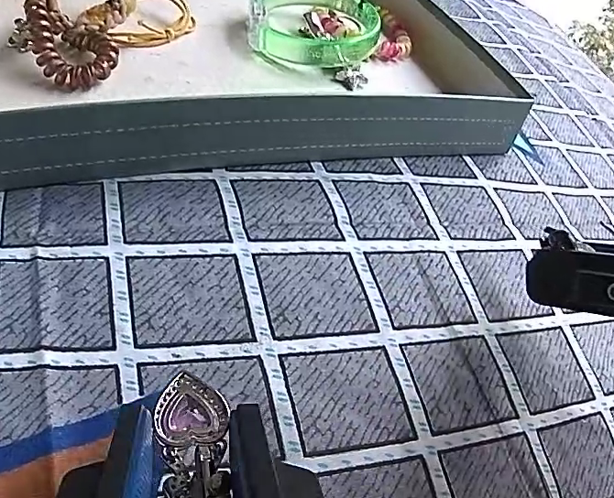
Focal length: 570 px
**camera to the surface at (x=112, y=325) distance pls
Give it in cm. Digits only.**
16.2

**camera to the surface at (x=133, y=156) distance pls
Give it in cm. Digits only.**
19.8

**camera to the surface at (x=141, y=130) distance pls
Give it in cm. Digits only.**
18.9

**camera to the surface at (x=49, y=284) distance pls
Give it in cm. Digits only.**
16.4

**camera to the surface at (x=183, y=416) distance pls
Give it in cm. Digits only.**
12.0

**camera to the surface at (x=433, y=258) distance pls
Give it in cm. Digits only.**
21.9

